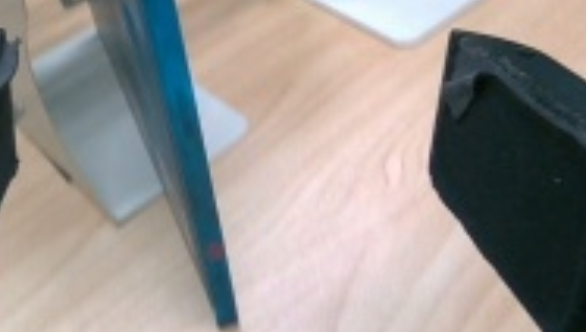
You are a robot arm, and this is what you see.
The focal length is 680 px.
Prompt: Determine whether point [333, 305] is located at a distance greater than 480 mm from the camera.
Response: no

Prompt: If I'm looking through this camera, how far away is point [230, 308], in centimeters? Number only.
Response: 25.4

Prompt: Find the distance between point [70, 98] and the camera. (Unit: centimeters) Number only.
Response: 35.3

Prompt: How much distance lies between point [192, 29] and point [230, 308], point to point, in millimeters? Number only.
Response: 195

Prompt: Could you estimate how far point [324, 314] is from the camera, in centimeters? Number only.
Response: 26.5

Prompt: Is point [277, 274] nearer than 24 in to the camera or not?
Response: yes

